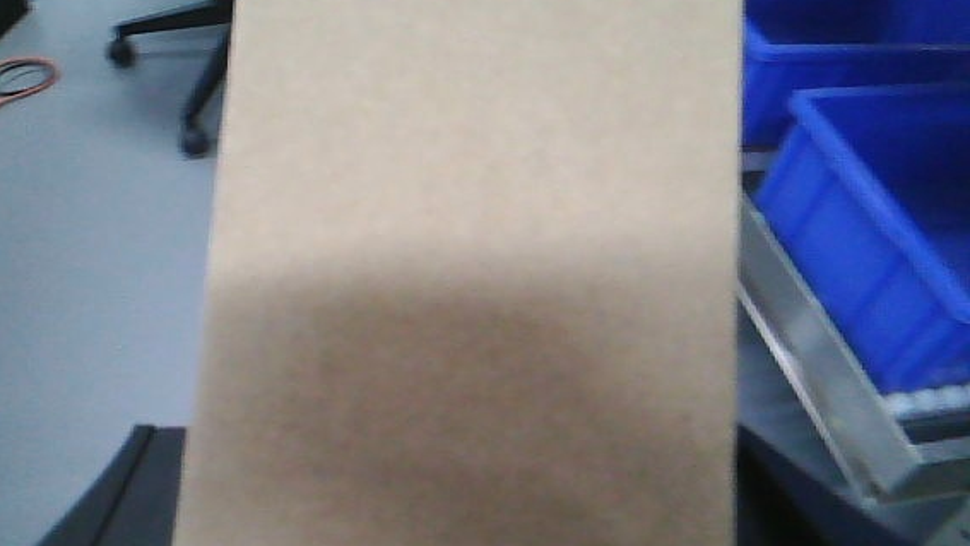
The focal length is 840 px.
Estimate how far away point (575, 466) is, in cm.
7.7
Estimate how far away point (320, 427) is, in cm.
7.7
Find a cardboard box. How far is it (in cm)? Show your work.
Location: (474, 278)
Edge pixels: (210, 272), (735, 279)
Span in the image = √((735 - 210)² + (279 - 272)²) = 525 px
Actual span ≈ 4.8 cm
Depth = focal length · actual span / span in the image = 840 · 4.8 / 525 = 7.7 cm
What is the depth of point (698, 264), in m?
0.079
